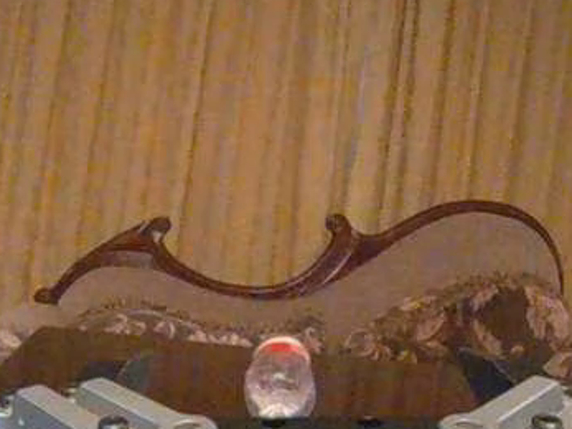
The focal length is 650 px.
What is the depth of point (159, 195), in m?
2.52
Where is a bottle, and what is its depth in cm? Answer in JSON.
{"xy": [277, 380], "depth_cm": 59.2}
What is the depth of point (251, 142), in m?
2.56
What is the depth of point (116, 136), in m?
2.49
